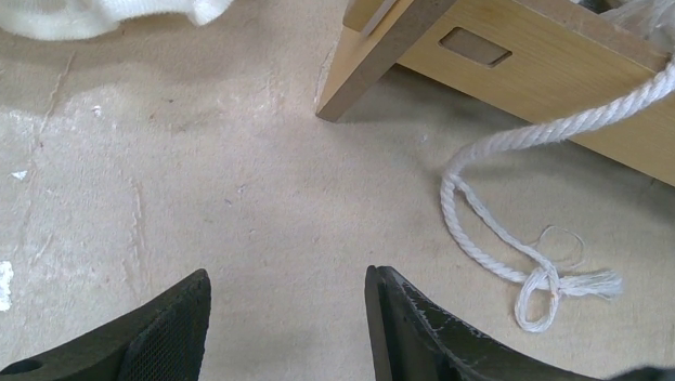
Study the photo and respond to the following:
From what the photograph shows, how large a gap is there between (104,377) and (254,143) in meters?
0.141

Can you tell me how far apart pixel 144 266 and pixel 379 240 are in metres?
0.101

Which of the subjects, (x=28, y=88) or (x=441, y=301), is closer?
(x=28, y=88)

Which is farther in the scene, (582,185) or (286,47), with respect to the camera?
(582,185)

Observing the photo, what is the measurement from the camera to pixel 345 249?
20.7 centimetres

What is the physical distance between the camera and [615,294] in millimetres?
244

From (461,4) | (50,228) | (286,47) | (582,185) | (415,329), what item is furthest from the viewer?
(582,185)

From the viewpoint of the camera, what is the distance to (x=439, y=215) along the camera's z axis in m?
0.224

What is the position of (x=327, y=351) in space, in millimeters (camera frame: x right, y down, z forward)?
(-4, 68, 196)

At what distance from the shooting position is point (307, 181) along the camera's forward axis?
207mm

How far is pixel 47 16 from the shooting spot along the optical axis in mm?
156

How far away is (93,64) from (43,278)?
87mm

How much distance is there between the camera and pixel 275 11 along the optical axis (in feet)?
0.709

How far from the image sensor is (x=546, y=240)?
24.0 cm

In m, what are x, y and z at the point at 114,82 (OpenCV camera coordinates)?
(-0.092, -0.044, 0.188)

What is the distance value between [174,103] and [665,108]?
181 mm

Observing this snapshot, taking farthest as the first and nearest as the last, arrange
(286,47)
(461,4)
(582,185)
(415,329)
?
(582,185), (286,47), (461,4), (415,329)

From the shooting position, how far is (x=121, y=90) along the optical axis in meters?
0.188

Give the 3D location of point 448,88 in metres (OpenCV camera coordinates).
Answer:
(0.055, -0.051, 0.237)

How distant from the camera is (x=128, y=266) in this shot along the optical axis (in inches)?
6.99

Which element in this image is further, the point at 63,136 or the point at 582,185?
the point at 582,185

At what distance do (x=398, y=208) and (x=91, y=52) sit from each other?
14.8 centimetres

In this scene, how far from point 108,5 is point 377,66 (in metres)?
0.087
